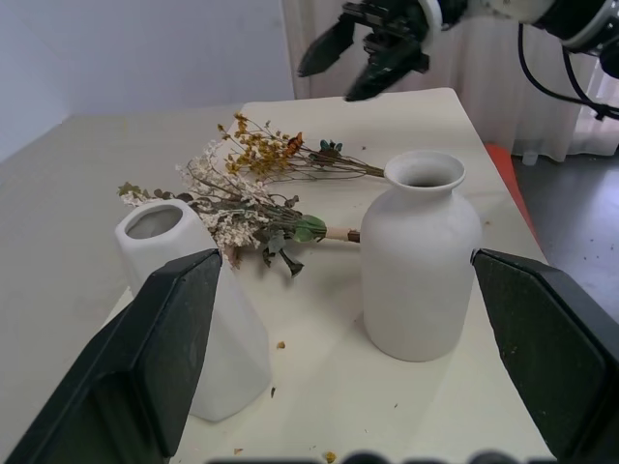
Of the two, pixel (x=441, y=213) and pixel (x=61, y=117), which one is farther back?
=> pixel (x=61, y=117)
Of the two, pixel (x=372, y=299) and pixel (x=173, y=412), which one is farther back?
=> pixel (x=372, y=299)
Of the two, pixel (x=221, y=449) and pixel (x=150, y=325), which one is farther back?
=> pixel (x=221, y=449)
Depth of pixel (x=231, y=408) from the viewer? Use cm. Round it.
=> 24
